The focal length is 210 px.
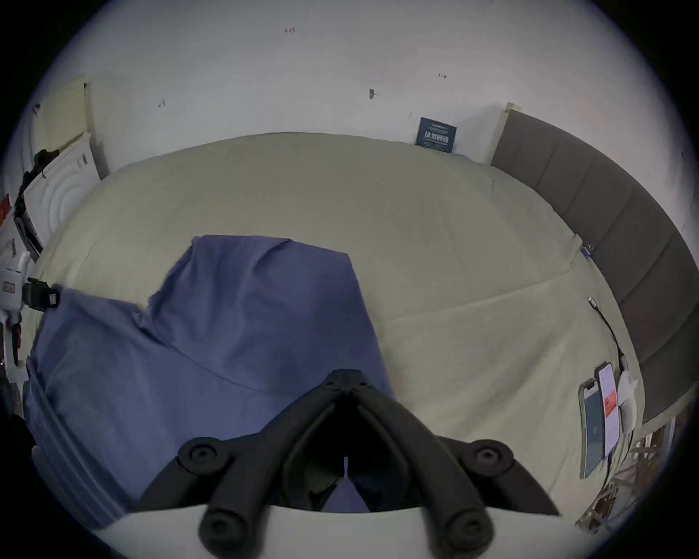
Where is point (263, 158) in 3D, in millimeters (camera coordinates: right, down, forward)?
(-203, -287, 409)

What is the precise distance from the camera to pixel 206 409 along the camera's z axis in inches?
4.55

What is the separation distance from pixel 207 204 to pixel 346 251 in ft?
0.801

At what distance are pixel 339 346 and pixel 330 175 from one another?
1.014 feet

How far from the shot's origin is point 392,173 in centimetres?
38.4

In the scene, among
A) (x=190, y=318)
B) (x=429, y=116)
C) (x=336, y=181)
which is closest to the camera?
(x=190, y=318)

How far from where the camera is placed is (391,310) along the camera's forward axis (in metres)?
0.180

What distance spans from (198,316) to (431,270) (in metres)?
0.240

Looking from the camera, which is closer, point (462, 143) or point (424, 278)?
point (424, 278)

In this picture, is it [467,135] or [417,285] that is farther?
[467,135]

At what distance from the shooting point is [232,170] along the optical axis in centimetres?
35.9

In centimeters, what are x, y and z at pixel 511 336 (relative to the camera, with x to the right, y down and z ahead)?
(17.1, 5.9, 17.0)

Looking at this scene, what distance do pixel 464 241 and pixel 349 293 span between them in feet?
0.614

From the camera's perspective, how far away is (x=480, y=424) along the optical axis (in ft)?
0.391

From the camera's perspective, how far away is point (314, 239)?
0.749 ft

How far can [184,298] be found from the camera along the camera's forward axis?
0.165 metres

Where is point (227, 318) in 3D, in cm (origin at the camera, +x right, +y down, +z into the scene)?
(-10.8, 3.4, 16.0)

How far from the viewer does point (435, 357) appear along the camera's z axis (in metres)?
0.155

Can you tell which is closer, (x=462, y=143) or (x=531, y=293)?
(x=531, y=293)

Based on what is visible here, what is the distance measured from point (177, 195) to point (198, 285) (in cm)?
27.0

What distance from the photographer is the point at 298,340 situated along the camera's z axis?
0.156m

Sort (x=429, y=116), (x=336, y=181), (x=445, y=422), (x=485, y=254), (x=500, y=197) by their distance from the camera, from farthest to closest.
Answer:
(x=429, y=116)
(x=500, y=197)
(x=336, y=181)
(x=485, y=254)
(x=445, y=422)
